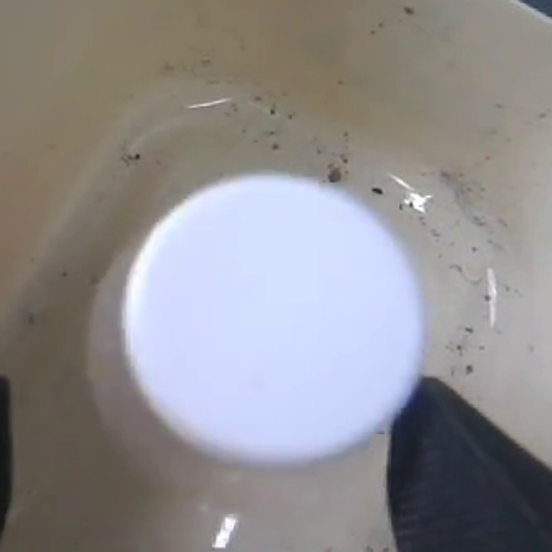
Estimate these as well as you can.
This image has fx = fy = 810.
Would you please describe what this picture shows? A plain white round object is seen close up above a beige, speckled surface with curved sides, with dark gripper fingers at the edges of the view.
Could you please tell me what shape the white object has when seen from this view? The white object looks round, like a circle.
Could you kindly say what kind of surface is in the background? A shiny beige surface with dark specks
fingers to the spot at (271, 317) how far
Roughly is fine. 3 cm
